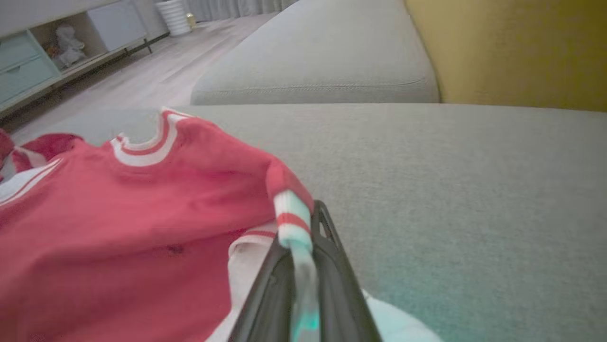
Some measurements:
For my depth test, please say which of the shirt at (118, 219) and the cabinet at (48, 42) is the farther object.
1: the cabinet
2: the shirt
1
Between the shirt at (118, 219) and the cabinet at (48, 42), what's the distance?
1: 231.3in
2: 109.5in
2
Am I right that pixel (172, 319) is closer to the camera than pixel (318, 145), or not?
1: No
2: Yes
2
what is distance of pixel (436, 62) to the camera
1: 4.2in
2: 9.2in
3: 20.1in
3
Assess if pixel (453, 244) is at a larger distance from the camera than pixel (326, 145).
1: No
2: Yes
1
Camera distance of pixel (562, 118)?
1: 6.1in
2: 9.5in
2
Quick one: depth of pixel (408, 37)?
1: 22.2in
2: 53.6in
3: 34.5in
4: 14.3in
1
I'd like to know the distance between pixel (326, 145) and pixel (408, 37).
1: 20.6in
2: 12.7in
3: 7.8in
1
